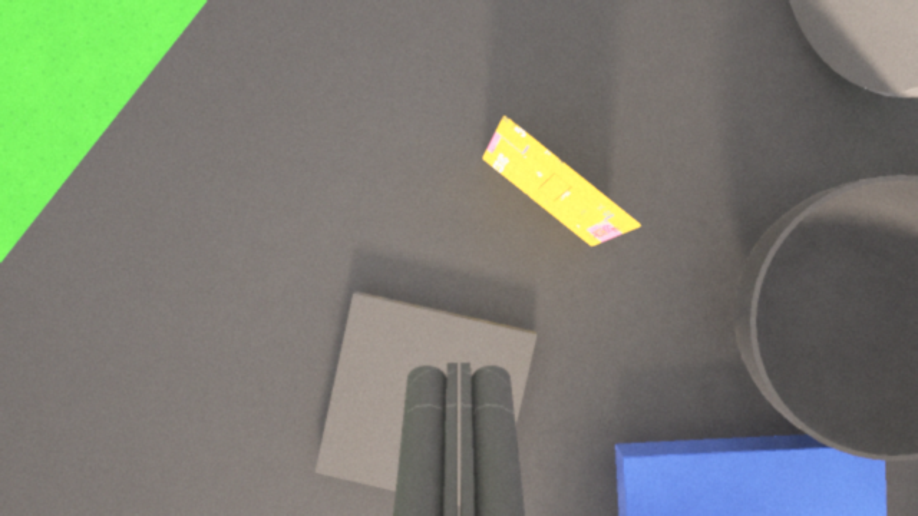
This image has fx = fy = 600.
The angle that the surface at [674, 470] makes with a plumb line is 90°.
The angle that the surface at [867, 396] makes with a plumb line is 43°.
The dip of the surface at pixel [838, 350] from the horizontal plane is 0°.
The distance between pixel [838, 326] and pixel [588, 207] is 0.120 m.
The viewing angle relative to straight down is 3°.
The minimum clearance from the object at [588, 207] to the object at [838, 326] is 0.044 m.
